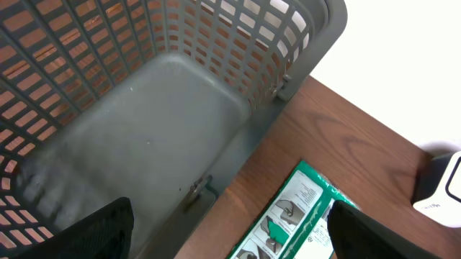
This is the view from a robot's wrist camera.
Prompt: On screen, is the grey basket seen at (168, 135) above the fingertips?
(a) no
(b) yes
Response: b

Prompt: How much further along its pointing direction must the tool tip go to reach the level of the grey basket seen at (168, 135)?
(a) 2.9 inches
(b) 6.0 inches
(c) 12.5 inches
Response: c

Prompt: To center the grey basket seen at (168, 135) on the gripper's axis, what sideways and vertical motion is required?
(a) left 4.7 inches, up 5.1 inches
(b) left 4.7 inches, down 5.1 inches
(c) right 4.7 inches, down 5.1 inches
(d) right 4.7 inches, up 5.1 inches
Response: b

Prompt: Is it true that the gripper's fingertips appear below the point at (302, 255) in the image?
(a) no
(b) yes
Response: a

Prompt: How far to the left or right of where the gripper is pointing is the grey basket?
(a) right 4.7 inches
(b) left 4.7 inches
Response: b

